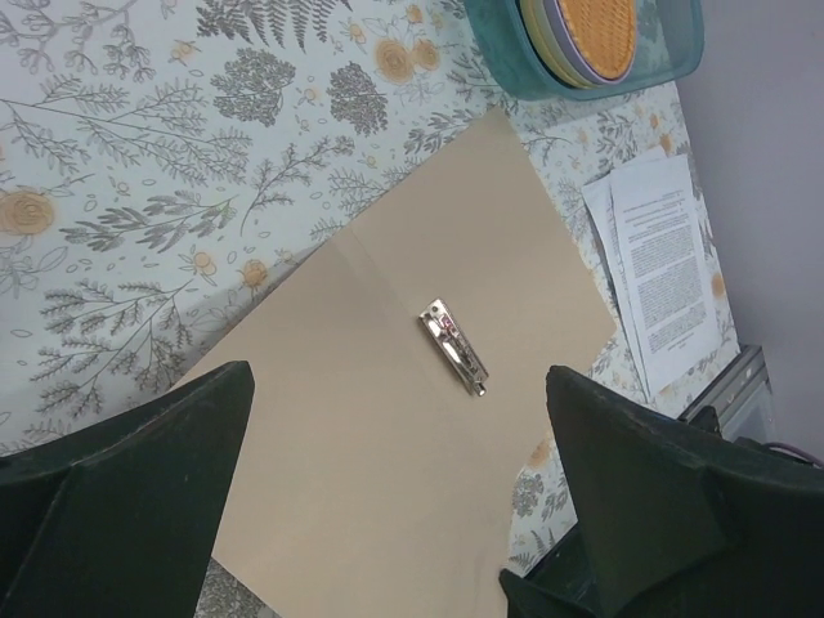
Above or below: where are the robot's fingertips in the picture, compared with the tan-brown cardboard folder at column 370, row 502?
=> Above.
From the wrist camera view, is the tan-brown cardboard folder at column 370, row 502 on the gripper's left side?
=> Yes.
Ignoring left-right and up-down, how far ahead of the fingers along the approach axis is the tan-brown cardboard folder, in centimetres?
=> Approximately 6.5cm.
